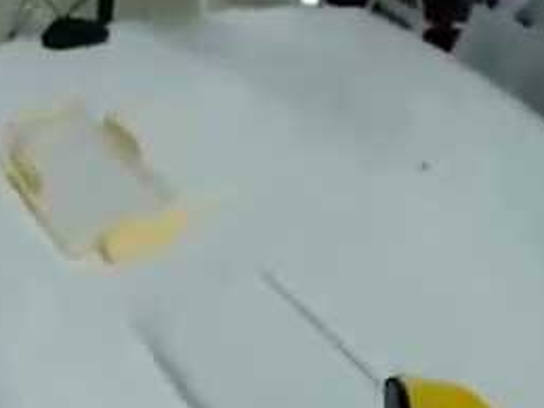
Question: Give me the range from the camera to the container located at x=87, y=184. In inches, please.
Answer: 13.8in

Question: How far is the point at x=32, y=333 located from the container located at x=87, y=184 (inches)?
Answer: 5.9in

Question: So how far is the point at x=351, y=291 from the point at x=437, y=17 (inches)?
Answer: 87.4in

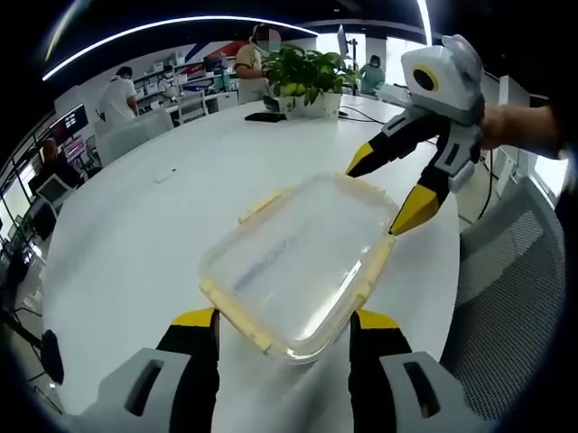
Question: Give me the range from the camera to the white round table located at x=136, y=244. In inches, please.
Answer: 9.1in

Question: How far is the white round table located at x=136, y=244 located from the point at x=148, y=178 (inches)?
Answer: 9.8in

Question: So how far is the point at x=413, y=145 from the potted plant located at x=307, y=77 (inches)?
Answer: 22.8in

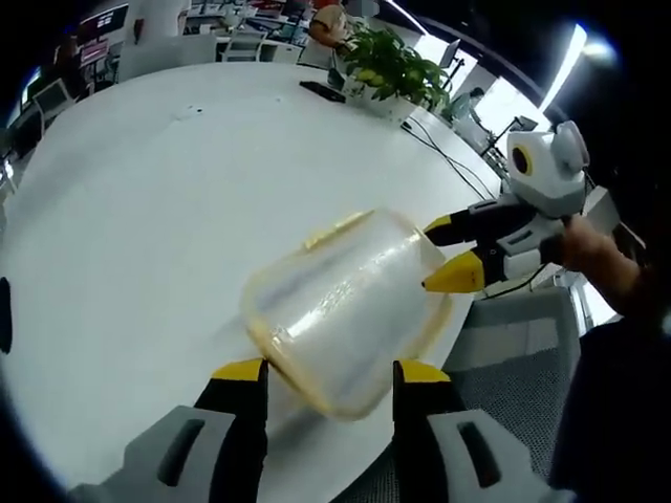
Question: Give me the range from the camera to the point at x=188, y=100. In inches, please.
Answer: 12.5in

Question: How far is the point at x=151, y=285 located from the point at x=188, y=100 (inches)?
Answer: 17.5in

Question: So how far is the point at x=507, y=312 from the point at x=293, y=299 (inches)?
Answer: 12.2in

